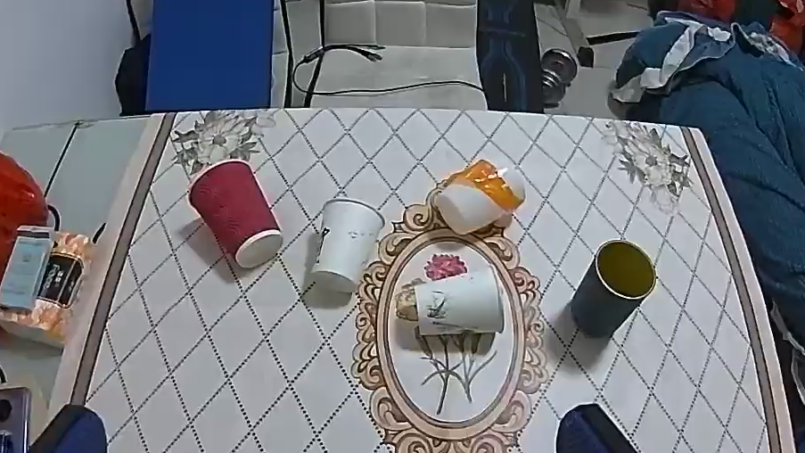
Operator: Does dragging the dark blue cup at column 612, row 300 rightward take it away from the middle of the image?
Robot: yes
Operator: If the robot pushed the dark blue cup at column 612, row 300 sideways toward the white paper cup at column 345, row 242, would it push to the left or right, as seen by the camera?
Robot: left
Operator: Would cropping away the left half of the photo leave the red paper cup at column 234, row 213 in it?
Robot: no
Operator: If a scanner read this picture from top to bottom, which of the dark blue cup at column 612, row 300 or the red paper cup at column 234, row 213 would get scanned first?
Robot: the red paper cup
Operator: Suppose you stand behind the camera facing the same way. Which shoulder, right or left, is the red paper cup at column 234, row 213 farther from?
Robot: right
